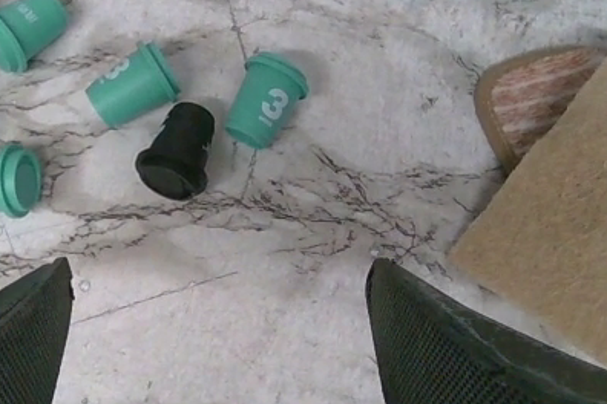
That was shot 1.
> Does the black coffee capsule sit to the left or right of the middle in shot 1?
left
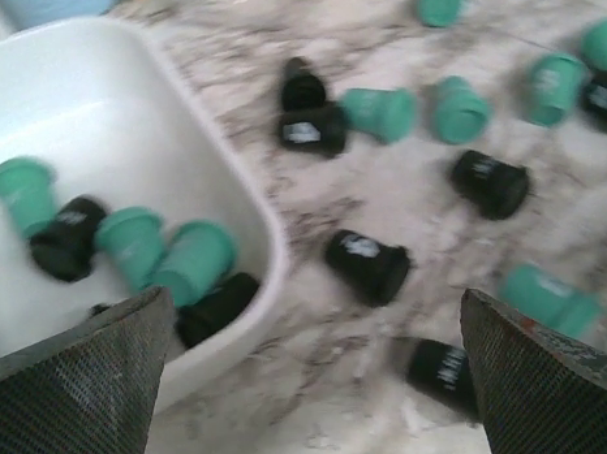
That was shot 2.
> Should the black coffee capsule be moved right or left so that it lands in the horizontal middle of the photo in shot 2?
left
